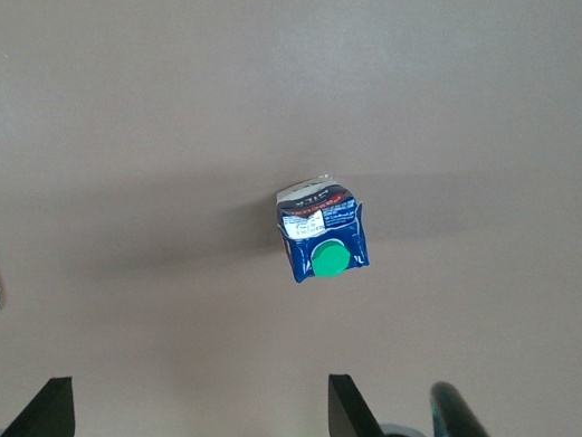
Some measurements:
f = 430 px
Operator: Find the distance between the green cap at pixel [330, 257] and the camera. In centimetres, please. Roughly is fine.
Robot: 38 cm
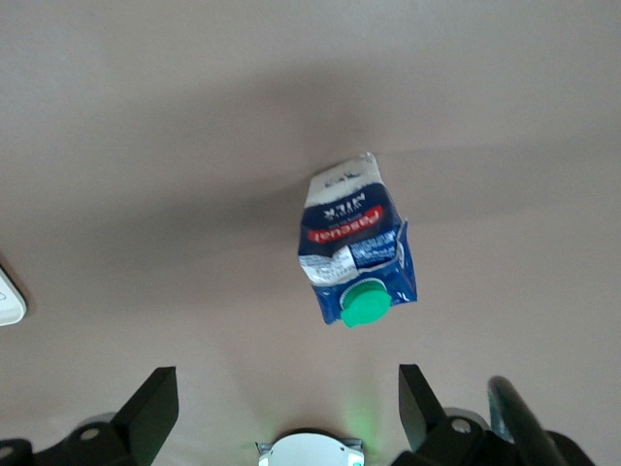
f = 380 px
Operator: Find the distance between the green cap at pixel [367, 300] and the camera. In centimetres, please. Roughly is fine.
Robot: 25 cm
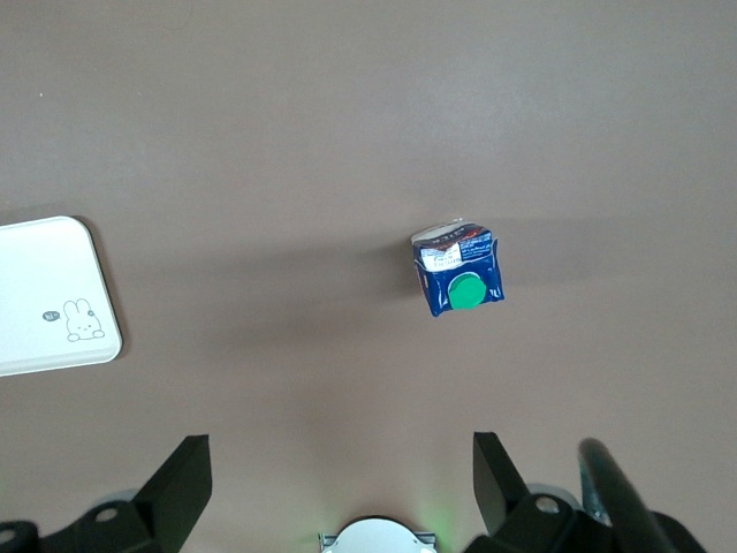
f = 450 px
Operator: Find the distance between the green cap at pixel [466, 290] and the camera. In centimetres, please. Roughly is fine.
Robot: 40 cm
